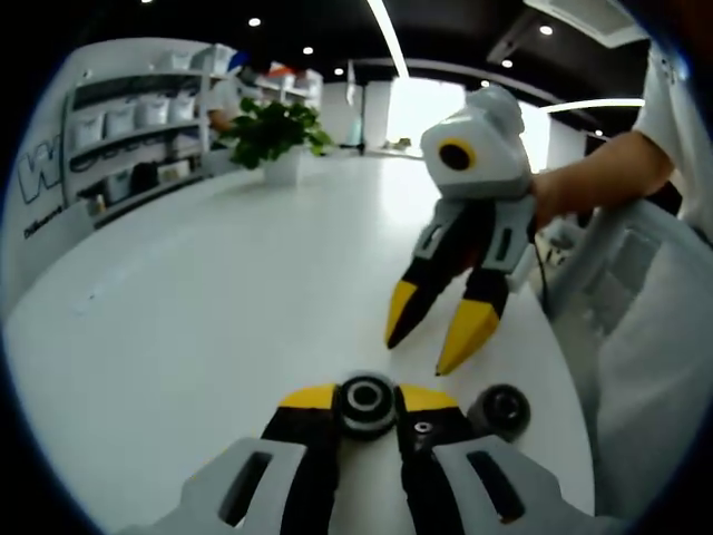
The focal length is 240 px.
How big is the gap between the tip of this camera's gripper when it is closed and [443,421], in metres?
0.053

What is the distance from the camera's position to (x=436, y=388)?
0.472 feet

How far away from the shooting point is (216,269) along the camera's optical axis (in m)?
0.256

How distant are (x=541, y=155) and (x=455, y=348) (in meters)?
5.868

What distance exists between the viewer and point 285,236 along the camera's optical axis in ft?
1.126

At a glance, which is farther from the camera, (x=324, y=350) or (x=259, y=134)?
(x=259, y=134)

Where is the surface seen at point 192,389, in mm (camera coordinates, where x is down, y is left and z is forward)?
(82, 122, 121)

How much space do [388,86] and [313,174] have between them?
4.737 meters

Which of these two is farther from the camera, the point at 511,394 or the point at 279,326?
the point at 279,326

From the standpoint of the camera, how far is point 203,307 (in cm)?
19.6

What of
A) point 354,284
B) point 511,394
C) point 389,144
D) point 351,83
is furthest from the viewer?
point 389,144

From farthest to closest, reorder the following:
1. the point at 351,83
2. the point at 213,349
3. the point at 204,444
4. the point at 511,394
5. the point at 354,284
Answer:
the point at 351,83
the point at 354,284
the point at 213,349
the point at 511,394
the point at 204,444

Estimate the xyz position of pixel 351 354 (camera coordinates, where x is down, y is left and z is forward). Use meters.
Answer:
(0.060, 0.009, 0.168)

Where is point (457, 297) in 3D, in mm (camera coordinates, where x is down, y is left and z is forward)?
(24, -98, 236)

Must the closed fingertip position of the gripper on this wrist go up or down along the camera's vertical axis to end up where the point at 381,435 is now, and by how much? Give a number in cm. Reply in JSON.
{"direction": "down", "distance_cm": 3.4}

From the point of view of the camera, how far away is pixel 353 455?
10.3 cm

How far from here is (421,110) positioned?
4.008 m

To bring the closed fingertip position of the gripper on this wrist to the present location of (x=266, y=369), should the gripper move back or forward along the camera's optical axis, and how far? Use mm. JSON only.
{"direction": "forward", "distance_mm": 33}

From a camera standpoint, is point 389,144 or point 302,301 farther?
point 389,144

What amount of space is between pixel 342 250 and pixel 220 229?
24.4 centimetres

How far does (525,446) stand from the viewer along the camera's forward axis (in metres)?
0.096

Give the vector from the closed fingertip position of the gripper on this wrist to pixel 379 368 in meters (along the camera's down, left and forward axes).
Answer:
(0.008, -0.008, 0.043)

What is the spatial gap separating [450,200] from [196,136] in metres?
3.026

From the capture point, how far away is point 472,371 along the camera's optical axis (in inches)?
6.10

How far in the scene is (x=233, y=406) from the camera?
11.9cm

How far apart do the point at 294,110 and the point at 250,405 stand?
0.741m

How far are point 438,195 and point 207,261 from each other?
618 millimetres
